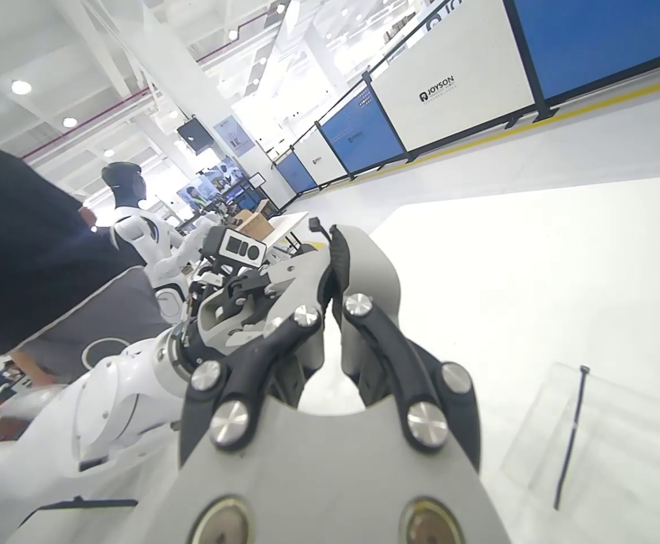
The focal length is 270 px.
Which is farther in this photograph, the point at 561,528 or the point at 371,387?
the point at 561,528

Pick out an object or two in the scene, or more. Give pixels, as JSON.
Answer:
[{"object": "spare black zip tie", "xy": [572, 433]}, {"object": "clear shallow tray", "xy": [623, 417]}]

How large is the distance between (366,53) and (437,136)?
392.2 centimetres

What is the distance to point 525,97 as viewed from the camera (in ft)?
5.844

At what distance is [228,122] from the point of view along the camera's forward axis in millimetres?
4206

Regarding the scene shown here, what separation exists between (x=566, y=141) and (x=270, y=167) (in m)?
4.216

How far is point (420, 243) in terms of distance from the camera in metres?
0.499

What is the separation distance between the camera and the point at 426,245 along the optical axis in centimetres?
48.5

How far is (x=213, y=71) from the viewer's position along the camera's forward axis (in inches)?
194.23

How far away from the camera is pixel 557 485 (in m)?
0.190

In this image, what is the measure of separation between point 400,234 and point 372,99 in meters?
2.783

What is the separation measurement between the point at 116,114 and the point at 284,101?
10.838 feet

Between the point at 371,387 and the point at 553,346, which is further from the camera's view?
the point at 553,346

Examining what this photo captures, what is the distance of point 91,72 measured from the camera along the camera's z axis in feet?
14.417

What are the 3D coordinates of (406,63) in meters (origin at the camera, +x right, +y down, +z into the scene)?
(0.718, -1.926, 2.145)

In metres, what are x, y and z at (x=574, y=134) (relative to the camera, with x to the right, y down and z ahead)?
(1.505, -0.845, 1.433)

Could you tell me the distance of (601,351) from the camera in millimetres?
220

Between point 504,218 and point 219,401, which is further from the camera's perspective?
point 504,218
